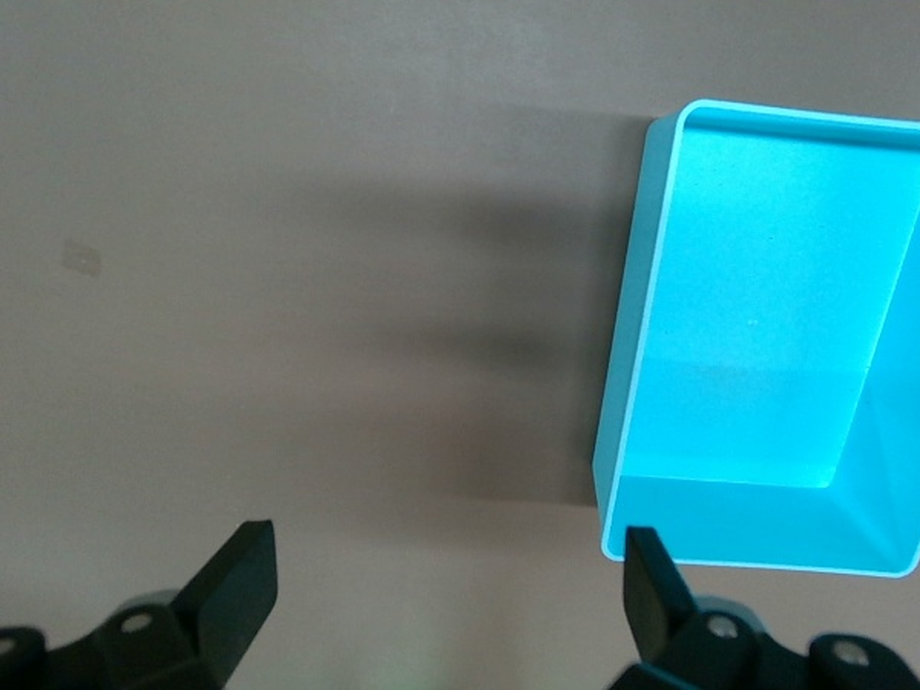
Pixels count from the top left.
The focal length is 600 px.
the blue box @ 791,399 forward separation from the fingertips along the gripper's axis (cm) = 34.0
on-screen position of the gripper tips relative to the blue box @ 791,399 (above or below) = below
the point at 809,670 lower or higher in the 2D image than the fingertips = lower
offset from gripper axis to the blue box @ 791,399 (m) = 0.271 to the right / 0.045 down
